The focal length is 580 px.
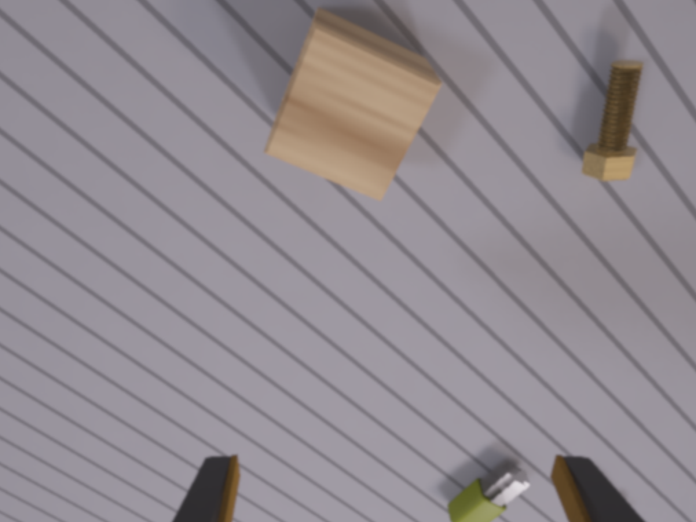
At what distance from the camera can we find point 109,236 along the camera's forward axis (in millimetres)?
182

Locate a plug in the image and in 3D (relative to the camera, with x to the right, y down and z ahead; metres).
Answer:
[487, 497], at (0.056, 0.095, 0.231)

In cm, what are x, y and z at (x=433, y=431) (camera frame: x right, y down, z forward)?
(3.4, 6.7, 22.6)

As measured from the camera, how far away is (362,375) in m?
0.21

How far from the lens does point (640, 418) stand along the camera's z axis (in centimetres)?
22.3

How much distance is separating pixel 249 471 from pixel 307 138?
0.516 ft

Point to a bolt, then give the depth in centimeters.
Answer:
[615,126], 15.8 centimeters

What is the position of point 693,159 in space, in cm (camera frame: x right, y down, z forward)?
(10.1, -3.0, 17.3)

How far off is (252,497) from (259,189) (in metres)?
0.14

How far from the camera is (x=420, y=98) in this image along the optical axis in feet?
0.43

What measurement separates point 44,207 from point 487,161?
13.6cm

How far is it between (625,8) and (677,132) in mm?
40

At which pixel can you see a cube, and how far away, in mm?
(351, 105), 132 mm

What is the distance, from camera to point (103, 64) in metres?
0.16

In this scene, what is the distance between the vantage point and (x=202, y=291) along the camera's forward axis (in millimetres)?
192

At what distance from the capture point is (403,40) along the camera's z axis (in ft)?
0.51

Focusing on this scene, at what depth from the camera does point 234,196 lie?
0.577 feet
